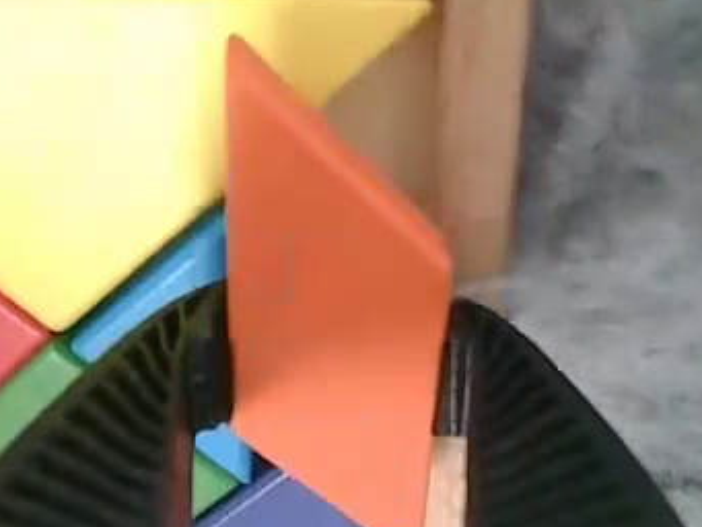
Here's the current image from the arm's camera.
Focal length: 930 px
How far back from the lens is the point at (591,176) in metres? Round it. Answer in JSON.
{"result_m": 0.13}
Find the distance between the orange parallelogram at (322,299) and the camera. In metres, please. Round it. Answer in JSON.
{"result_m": 0.11}
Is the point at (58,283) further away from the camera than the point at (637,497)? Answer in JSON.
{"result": true}
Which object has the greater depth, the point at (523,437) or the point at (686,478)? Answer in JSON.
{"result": "point at (686,478)"}
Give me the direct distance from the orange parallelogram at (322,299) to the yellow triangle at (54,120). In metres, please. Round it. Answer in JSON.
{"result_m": 0.04}
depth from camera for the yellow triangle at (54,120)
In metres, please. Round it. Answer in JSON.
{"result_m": 0.12}
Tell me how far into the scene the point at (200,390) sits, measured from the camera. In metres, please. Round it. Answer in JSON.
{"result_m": 0.11}
